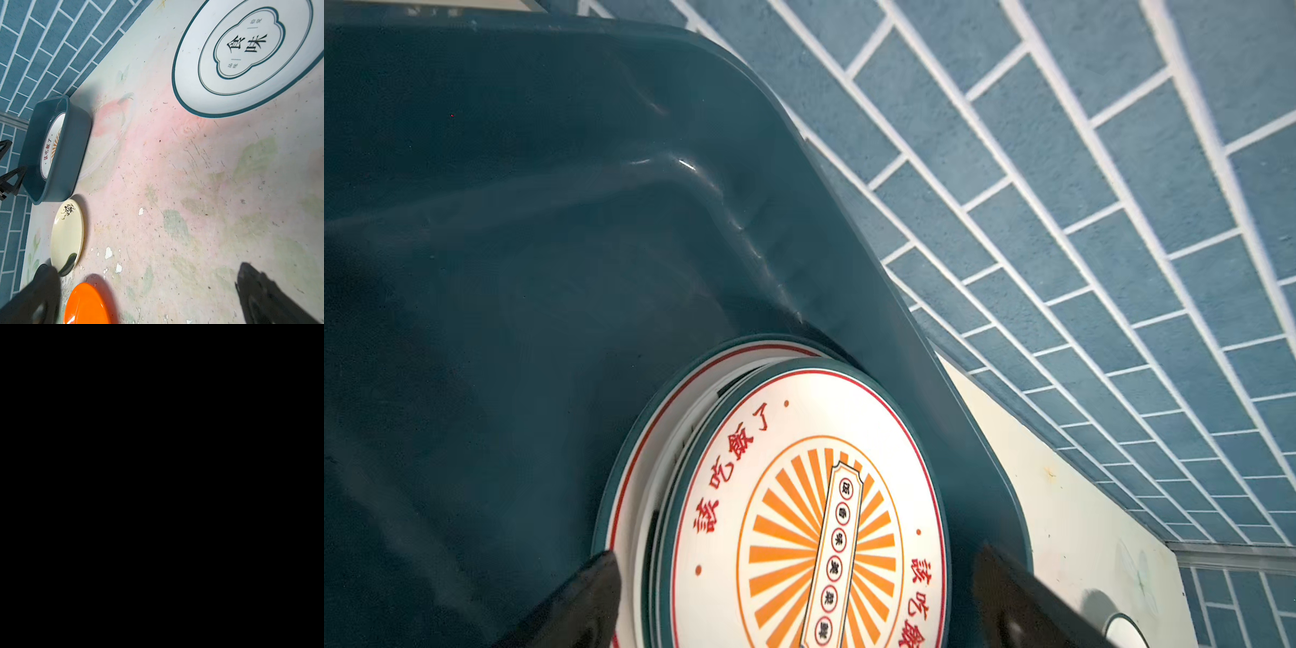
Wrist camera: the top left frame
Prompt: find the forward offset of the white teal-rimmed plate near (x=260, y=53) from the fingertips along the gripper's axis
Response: About 17.6 cm.

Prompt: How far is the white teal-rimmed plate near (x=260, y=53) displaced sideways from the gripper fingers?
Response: Approximately 13.4 cm to the right.

